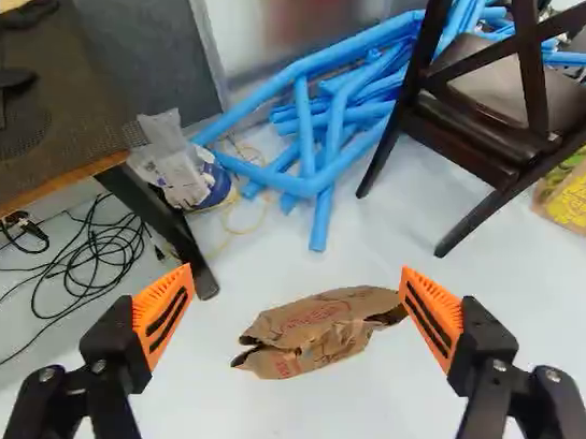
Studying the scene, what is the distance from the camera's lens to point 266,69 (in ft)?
3.424

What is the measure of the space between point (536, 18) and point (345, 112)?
730 millimetres

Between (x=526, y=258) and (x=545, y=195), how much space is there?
0.270m

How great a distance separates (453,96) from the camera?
1.811 feet

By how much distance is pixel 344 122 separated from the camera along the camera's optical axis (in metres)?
1.069

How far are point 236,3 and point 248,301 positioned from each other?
95.4 cm

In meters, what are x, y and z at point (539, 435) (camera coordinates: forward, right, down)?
(0.092, 0.095, 0.083)

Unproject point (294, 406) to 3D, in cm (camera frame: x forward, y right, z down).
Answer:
(70.4, 0.3, 51.8)

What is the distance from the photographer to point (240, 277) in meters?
0.877

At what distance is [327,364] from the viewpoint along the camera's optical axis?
2.405 ft

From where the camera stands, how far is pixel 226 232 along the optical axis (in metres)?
0.957

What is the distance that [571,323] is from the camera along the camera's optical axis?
796 mm

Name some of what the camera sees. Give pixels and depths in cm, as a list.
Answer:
- brown paper bag (323, 330): 50.5 cm
- black table leg (174, 225): 76.0 cm
- floor (233, 412): 69.8 cm

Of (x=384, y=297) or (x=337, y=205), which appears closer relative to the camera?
(x=384, y=297)

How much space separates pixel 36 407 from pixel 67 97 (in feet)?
1.336

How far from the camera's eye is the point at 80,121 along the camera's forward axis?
0.323 meters

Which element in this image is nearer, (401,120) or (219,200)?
(401,120)

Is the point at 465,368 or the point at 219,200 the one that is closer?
the point at 465,368
